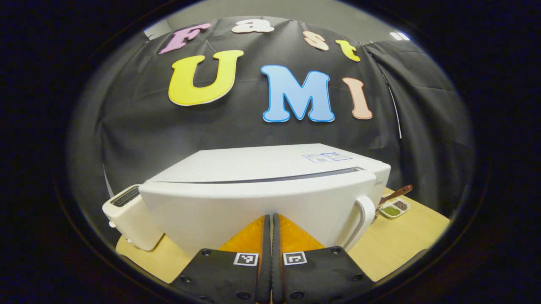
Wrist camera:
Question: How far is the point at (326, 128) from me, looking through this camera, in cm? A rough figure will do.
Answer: About 59cm.

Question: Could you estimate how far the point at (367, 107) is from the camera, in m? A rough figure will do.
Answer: About 0.63m from the camera.

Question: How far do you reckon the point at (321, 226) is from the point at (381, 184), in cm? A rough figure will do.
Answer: Approximately 15cm.

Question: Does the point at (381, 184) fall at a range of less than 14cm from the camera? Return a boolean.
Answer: false

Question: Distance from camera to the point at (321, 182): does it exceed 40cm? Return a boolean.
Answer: false

